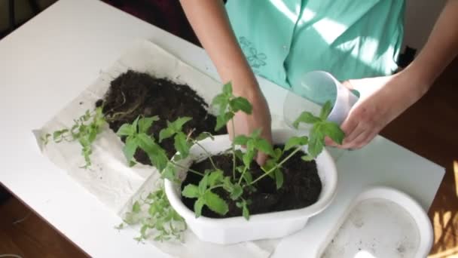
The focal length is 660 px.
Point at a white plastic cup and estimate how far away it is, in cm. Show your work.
Position in the image: (318, 97)
Edge pixels: (285, 102), (354, 94)
Apparent span = sqrt((354 - 285)^2 + (102 - 94)^2) = 69 px
Physical span: about 12.4 cm
Depth = focal length * physical span / apparent span = 660 * 12.4 / 69 = 118.6 cm
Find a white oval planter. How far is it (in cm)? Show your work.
Position in the image: (257, 220)
Edge pixels: (174, 208), (334, 195)
Apparent span = sqrt((334 - 174)^2 + (208 - 195)^2) = 161 px
Physical span: about 25.1 cm
Depth = focal length * physical span / apparent span = 660 * 25.1 / 161 = 102.9 cm
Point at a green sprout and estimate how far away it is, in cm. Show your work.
Position in the image: (80, 133)
Edge pixels: (44, 144), (105, 120)
Apparent span = sqrt((105 - 44)^2 + (144 - 120)^2) = 66 px
Physical span: about 11.9 cm
Depth = focal length * physical span / apparent span = 660 * 11.9 / 66 = 119.0 cm
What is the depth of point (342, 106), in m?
1.08
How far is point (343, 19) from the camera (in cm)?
122.6
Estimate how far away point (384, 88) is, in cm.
111.1
